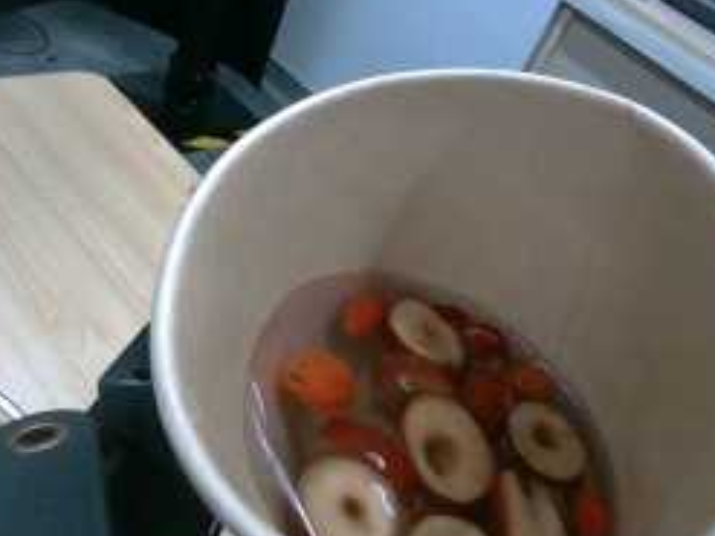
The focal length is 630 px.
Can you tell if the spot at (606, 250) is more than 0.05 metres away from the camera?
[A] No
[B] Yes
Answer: [B]
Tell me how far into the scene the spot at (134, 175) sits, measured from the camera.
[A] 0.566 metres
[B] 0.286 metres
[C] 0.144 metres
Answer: [A]
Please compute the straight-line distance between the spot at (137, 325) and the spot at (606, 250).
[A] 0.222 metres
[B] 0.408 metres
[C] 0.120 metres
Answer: [B]
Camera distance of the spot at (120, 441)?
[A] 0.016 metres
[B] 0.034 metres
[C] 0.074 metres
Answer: [C]
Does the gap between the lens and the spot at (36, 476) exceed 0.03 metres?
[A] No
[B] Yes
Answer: [B]
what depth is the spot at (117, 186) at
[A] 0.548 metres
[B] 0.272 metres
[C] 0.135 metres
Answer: [A]
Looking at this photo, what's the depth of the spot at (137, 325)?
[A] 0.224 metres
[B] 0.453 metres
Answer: [B]
